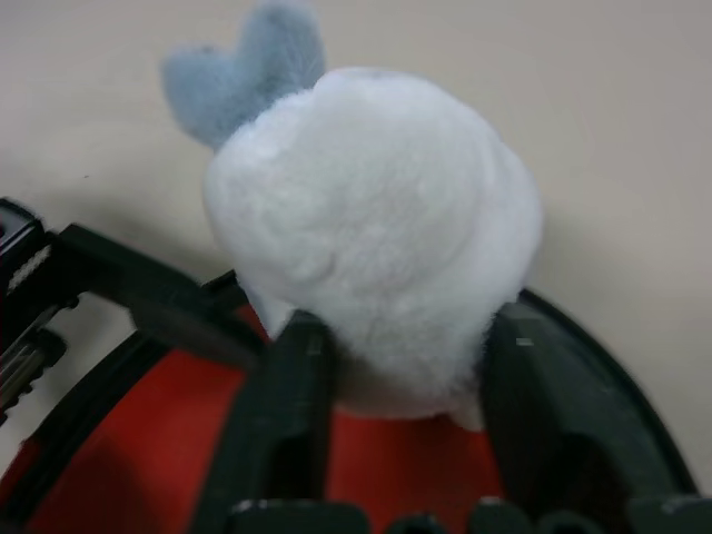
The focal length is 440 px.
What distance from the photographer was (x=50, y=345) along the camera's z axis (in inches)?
5.13

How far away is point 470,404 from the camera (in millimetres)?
89

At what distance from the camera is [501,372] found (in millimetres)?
76

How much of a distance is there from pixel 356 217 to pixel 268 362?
1.12 inches

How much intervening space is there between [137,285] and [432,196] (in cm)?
9.0

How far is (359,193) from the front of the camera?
0.251 ft

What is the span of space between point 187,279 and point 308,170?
68 mm

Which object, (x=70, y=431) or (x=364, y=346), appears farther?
(x=70, y=431)

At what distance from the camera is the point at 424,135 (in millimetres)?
79

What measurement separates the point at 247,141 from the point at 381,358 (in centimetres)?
4.8

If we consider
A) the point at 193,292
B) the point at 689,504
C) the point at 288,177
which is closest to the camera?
the point at 689,504

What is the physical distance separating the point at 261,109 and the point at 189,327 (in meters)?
0.062

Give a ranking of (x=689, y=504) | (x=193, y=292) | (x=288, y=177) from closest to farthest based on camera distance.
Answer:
(x=689, y=504)
(x=288, y=177)
(x=193, y=292)

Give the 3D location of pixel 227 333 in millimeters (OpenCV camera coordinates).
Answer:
(-34, 18, 121)

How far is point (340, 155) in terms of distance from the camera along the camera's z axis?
0.077m

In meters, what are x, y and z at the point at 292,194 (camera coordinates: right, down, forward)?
(-0.010, -0.013, 0.076)

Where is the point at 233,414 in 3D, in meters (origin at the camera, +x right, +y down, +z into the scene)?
(-0.017, 0.021, 0.062)

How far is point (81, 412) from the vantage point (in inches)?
5.58

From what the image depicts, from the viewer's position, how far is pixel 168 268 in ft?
0.428

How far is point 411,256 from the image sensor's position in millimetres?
77

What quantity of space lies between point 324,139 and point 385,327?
36 mm

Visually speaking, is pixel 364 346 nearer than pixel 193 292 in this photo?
Yes

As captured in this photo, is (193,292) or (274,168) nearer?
(274,168)
